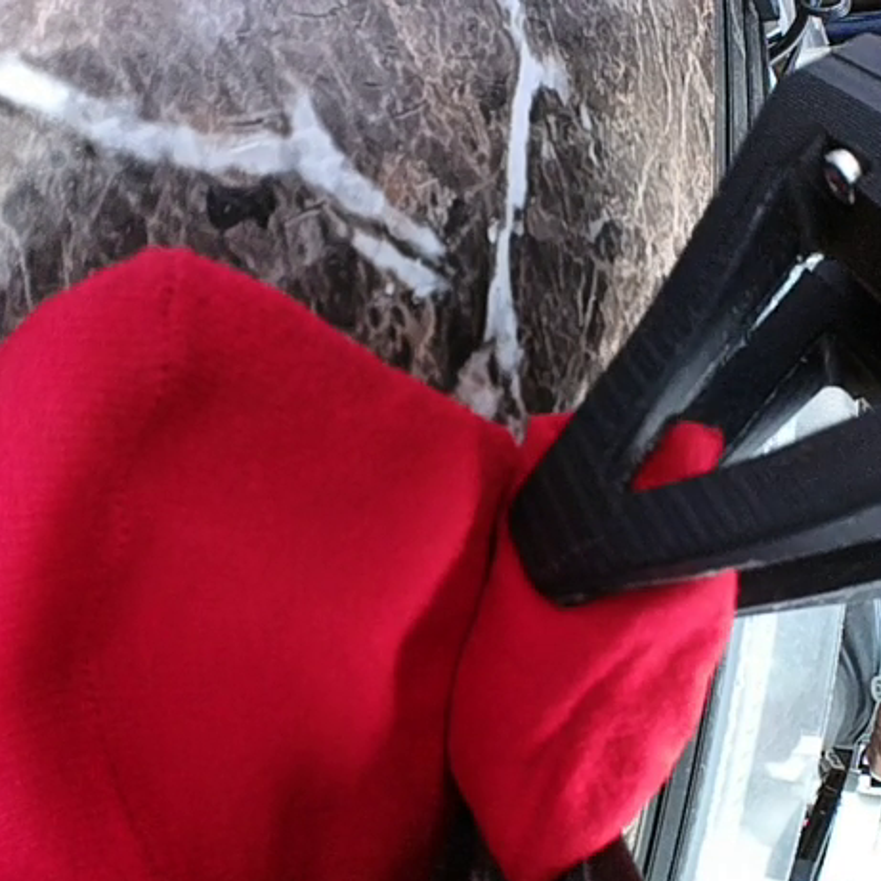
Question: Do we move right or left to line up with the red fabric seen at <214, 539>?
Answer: left

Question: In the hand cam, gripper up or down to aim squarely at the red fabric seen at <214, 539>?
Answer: up

